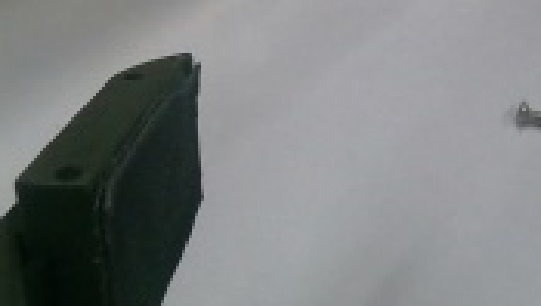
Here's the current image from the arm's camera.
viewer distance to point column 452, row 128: 19.5 centimetres
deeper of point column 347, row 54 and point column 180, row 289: Point column 347, row 54
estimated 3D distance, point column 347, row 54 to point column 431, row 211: 6.2 centimetres
